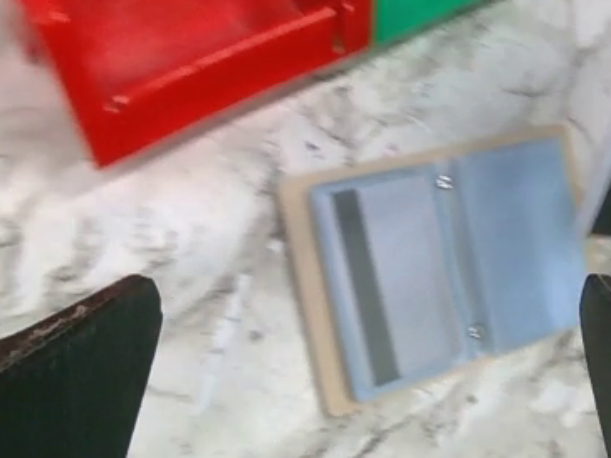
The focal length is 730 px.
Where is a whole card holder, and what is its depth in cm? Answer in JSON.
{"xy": [438, 249], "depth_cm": 33.7}
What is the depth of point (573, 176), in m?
0.38
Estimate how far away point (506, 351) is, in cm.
35.0
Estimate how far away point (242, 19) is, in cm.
30.9
